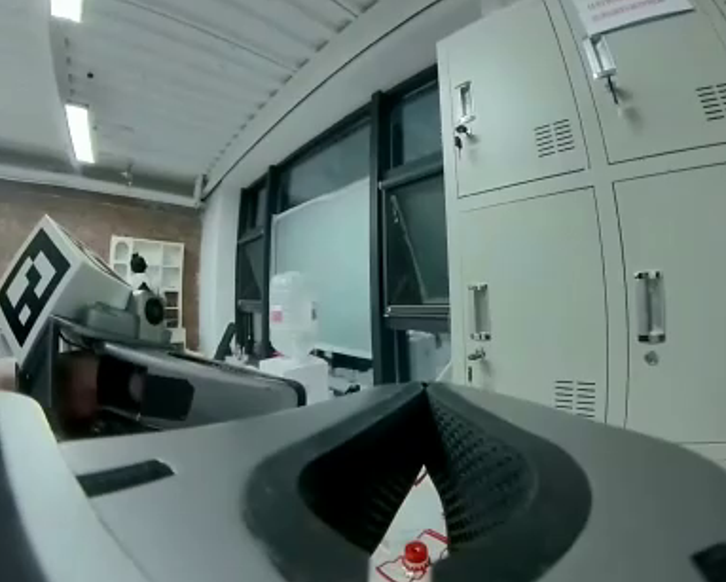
Operator: how far behind pixel (476,33), depth-wise, is pixel (406,230)?
a. 83.8 inches
b. 49.1 inches
Robot: b
Operator: In this picture, how far from the camera is pixel (380,228)?
a. 132.3 inches
b. 67.3 inches
Robot: b
Operator: Please tell me the depth of pixel (241,378) as seen from the camera.
a. 9.5 inches
b. 5.8 inches
Robot: b
Operator: Give an estimate of the distance between pixel (241,378) and pixel (406,230).
a. 17.0 inches
b. 41.5 inches
c. 26.6 inches
d. 65.0 inches
Robot: d
